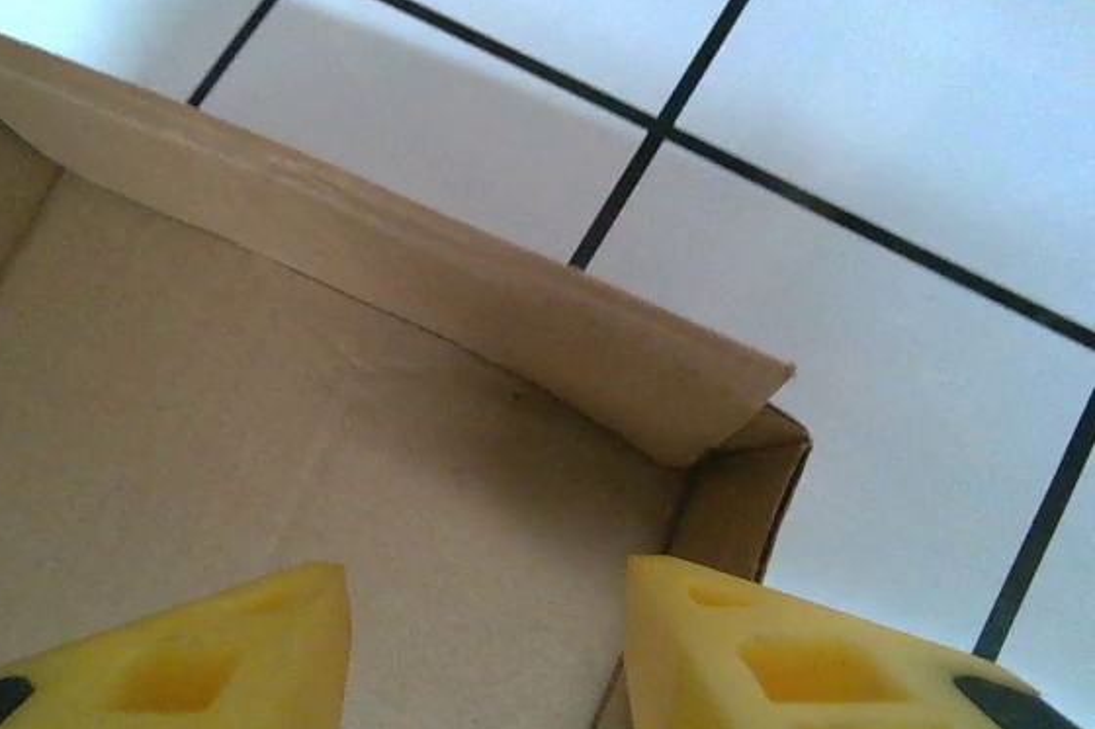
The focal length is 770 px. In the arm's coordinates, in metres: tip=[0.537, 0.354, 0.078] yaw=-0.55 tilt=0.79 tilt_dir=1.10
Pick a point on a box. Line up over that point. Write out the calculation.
Box: pixel (167, 360)
Spot straight below the gripper: (511, 589)
Error right in the picture: about -0.074 m
Error up in the picture: about 0.048 m
Picture right, in the arm's axes = (cos(yaw), sin(yaw)) = (cos(-0.55), sin(-0.55)) = (0.853, -0.523)
Picture up, in the arm's axes = (-sin(yaw), cos(yaw)) = (0.523, 0.853)
Move = error right * picture right + error up * picture up = -0.074 * (0.853, -0.523) + 0.048 * (0.523, 0.853) = (-0.038, 0.080) m
New position = tip + move = (0.537, 0.354) + (-0.038, 0.080) = (0.499, 0.434) m
Distance to move = sqrt((-0.038)^2 + 0.080^2) = 0.089 m
Lined up before the move (within 0.02 m)? 0.089 >= 0.02, so no
